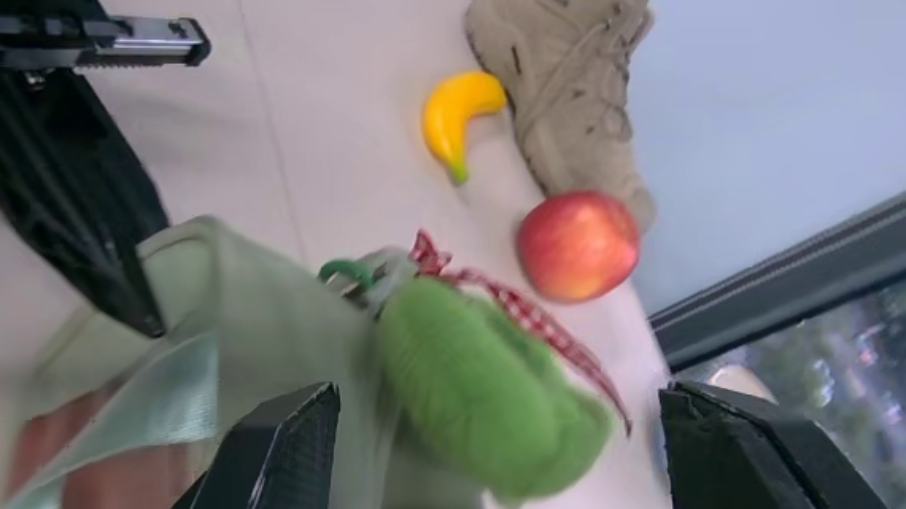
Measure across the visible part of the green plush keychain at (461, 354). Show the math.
True span ≈ 7.3 cm
Opposite edges: (361, 260), (585, 472)
Span in the image = √((585 − 361)² + (472 − 260)²) = 308 px
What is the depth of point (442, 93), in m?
0.453
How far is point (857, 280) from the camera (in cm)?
60.4
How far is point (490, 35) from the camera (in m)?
0.523
